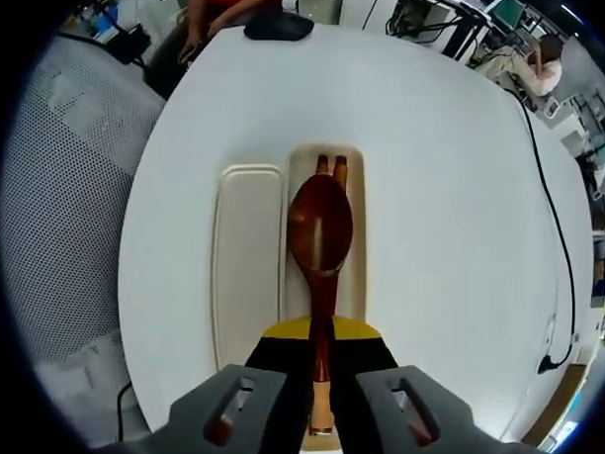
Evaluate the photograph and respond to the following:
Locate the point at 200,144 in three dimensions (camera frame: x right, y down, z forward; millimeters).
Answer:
(-94, -74, 163)

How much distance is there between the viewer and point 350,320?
98 millimetres

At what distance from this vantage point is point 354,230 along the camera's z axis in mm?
145

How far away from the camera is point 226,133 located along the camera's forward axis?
0.165 meters

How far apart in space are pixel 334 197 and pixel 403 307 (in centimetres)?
9.7

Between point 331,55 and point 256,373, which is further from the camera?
point 331,55

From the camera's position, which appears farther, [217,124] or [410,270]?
[217,124]

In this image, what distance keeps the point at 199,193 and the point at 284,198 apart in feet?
0.234

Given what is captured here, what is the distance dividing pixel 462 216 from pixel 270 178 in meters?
0.170

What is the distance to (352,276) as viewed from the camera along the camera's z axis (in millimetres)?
136

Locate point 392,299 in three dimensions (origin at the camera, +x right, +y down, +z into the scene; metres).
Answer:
(0.066, 0.054, 0.137)

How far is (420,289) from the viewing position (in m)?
0.138

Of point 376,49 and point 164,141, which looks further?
point 376,49

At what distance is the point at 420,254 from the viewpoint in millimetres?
143

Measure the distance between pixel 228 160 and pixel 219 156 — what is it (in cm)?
1.0

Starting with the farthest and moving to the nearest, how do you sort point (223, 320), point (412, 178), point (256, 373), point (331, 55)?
point (331, 55), point (412, 178), point (223, 320), point (256, 373)

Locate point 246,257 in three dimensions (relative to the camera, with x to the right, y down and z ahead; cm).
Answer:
(-4.0, 2.2, 14.4)

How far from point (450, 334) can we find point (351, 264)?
11.5cm

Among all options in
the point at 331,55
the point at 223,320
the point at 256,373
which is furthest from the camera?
the point at 331,55

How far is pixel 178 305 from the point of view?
13.7cm

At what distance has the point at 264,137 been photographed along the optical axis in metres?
0.163

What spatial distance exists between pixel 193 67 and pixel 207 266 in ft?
0.848

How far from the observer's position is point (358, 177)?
153 millimetres
